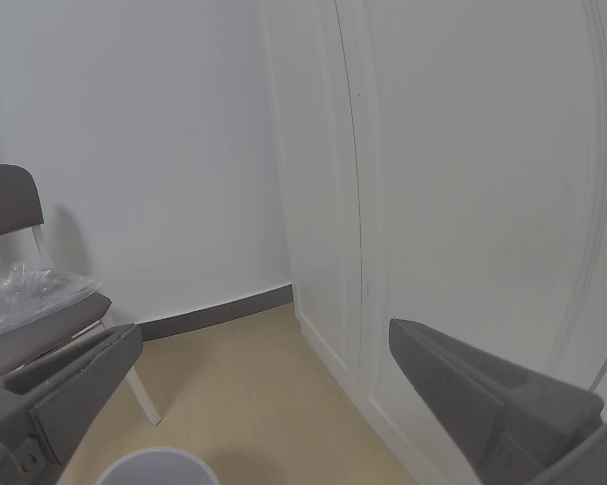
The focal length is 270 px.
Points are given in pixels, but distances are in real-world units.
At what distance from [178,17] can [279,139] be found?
59.1 centimetres

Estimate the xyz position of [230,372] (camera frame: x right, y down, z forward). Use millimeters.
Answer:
(-234, 450, 877)

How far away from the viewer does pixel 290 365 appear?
91.0cm

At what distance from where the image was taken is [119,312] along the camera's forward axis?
0.92m

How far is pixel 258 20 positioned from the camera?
24.05 inches

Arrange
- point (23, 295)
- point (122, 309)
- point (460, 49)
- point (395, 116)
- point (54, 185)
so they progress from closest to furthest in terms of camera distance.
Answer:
point (460, 49) < point (395, 116) < point (23, 295) < point (54, 185) < point (122, 309)

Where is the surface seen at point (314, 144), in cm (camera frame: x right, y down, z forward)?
(2.7, -21.0, 56.3)

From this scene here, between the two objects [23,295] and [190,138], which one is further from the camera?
[190,138]

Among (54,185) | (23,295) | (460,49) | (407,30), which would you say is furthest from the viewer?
(54,185)

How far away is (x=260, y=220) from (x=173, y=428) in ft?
2.51

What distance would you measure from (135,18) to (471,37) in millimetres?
992

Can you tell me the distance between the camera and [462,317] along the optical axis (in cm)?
33.6

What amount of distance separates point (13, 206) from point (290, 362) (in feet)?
3.28

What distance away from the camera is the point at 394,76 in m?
0.32

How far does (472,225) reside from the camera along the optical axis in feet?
0.95

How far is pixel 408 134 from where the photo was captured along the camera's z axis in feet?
1.09

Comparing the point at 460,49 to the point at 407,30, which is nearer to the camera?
the point at 460,49

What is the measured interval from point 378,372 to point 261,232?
681 millimetres

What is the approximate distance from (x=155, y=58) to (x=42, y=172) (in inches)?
22.28

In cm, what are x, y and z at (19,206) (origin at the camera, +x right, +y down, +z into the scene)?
(-80.2, -6.3, 51.3)

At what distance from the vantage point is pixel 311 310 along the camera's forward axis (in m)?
0.86

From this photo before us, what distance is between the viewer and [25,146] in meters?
0.58

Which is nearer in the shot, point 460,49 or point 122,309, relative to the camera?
point 460,49
